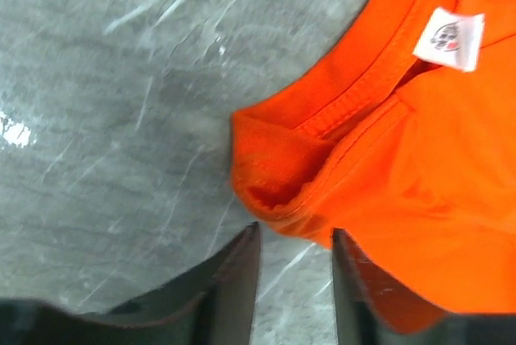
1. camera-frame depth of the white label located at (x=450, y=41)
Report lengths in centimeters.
Roughly 17.7 centimeters.
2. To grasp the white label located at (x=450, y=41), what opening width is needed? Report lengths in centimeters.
I'd say 2.6 centimeters.
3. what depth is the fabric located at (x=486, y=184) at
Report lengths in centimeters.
The fabric located at (x=486, y=184) sits about 24.1 centimeters away.
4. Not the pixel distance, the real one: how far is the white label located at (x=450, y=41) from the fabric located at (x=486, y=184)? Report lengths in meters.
It comes to 0.101 meters.
